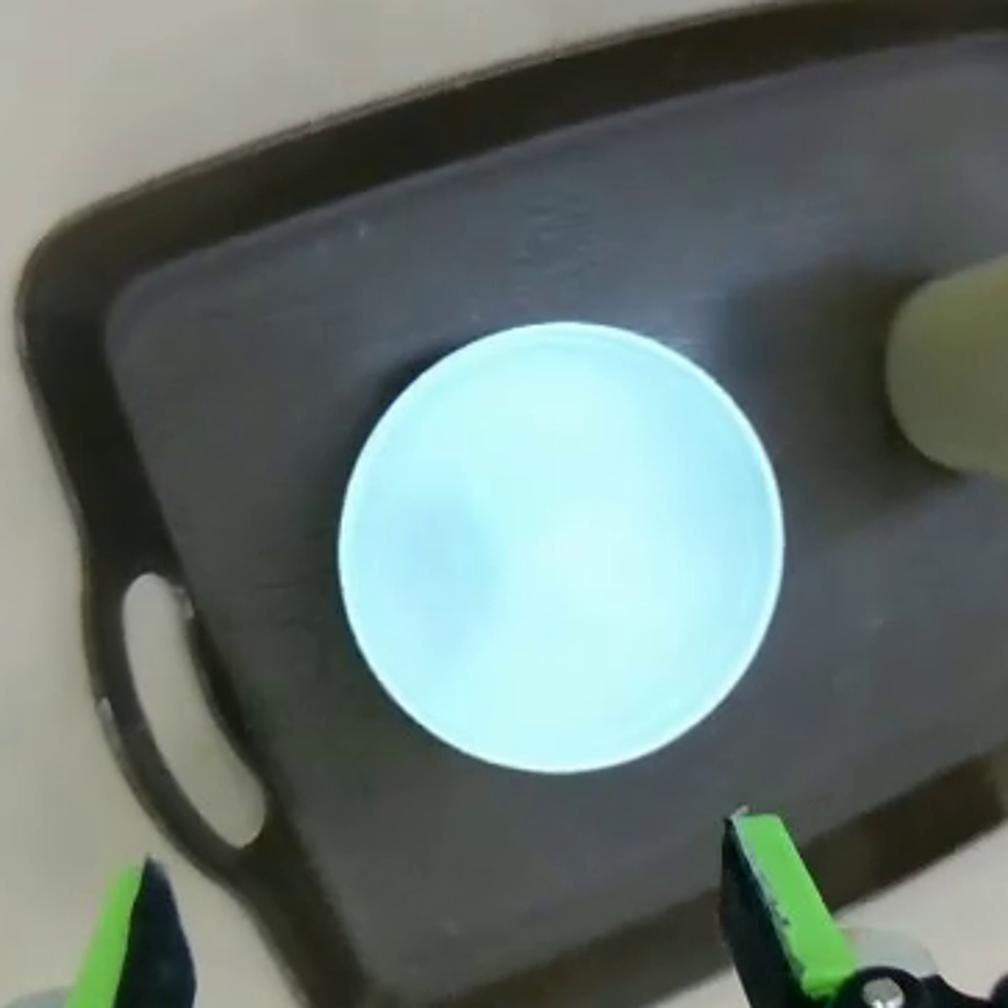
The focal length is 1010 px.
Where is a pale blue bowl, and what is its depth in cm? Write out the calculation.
Location: (565, 517)
Edge pixels: (560, 323), (560, 770)
Size in pixels = 770 − 323 = 447 px
Actual size ≈ 11.4 cm
Distance = focal length × actual size / size in pixels = 1010 × 11.4 / 447 = 25.8 cm
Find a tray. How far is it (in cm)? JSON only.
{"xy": [731, 184], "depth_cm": 30.6}
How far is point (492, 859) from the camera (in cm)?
31.2
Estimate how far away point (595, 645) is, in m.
0.28
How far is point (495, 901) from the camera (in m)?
0.31
